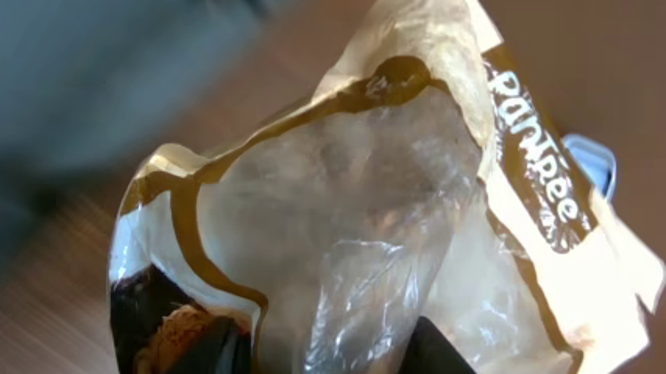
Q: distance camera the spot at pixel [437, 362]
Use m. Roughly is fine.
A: It's roughly 0.08 m from the lens.
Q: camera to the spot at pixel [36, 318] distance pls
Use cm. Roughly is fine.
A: It's about 35 cm away.
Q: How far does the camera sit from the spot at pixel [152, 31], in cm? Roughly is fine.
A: Looks like 42 cm.
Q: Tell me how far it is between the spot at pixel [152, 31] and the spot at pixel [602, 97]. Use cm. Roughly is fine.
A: They're about 46 cm apart.
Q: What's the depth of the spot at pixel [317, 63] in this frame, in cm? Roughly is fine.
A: 49 cm, roughly.
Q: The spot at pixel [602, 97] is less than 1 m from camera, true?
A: Yep.
